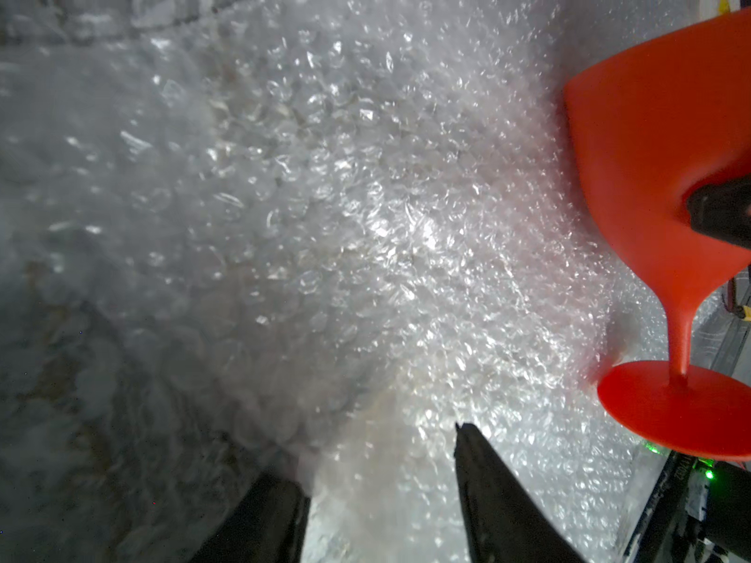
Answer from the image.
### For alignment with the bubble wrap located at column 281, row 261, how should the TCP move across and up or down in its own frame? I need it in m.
0.033 m left and 0.047 m up.

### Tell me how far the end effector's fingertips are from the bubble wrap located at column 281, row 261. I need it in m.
0.063 m.

